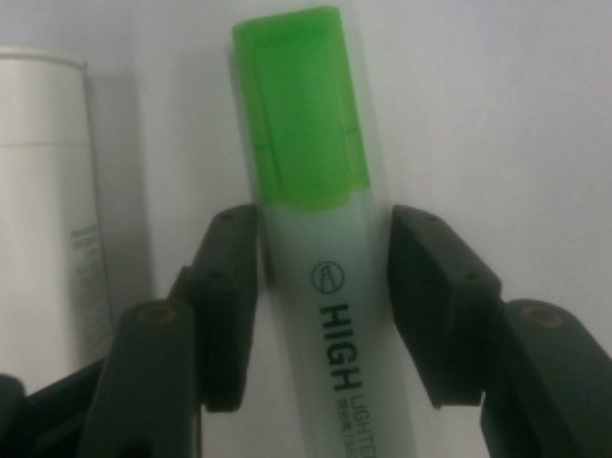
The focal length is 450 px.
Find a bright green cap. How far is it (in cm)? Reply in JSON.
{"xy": [291, 59], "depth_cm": 9.6}
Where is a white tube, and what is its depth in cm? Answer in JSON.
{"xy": [19, 94], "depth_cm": 8.6}
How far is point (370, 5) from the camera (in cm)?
10.7
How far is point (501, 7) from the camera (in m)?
0.107
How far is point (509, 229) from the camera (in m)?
0.110
